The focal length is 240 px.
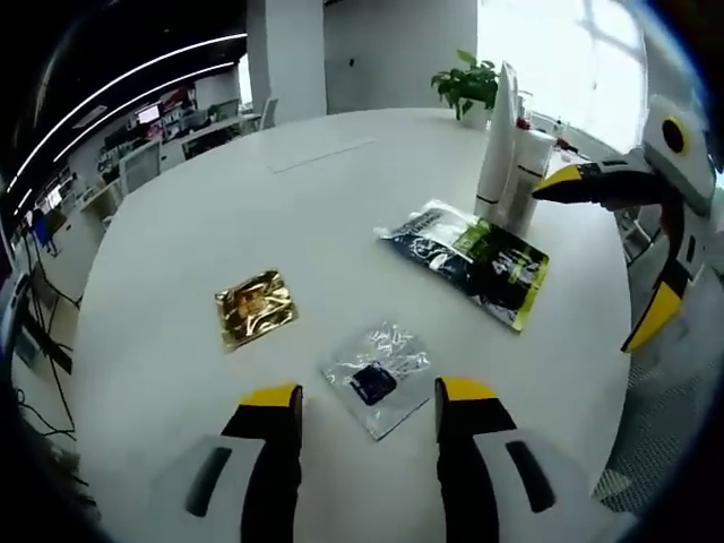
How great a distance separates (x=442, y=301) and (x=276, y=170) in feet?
1.26

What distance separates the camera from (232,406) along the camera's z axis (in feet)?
0.40

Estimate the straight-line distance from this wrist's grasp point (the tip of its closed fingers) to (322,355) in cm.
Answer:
3.8

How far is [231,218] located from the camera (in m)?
0.28

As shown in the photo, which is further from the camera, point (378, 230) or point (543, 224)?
point (543, 224)

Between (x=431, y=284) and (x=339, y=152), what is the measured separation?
15.40 inches

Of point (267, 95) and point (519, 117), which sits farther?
point (267, 95)

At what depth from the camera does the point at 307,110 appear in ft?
7.82

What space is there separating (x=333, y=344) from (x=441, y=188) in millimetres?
274

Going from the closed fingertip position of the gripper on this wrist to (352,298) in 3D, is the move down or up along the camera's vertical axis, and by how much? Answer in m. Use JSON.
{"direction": "up", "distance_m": 0.030}

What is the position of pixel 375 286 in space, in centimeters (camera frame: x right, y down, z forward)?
(0.7, 1.2, 19.4)

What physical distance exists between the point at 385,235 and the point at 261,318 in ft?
0.45

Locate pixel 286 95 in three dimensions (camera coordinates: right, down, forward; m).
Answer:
(-0.924, -2.034, 2.106)

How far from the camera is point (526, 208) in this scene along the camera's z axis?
21.0 cm

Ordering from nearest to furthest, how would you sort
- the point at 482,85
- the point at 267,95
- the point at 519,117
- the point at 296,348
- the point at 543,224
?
the point at 296,348
the point at 519,117
the point at 543,224
the point at 482,85
the point at 267,95

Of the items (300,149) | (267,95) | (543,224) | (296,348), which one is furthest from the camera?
(267,95)

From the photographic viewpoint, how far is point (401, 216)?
26.8 cm

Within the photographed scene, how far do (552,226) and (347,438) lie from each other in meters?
0.35

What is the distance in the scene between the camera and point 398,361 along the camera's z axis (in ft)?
0.48

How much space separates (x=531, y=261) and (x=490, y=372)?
0.448 feet

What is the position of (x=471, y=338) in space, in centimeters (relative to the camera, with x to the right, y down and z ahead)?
(7.5, 4.8, 15.6)

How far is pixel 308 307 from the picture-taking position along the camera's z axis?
181mm

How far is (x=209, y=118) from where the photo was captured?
2.04 meters

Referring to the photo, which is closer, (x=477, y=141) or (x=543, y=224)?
(x=543, y=224)

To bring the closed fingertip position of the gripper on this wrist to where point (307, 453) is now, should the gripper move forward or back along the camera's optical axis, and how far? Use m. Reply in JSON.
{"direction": "back", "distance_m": 0.020}

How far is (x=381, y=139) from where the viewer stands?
534 millimetres

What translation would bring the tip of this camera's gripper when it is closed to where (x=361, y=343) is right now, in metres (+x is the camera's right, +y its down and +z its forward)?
(-0.001, -0.002, 0.034)
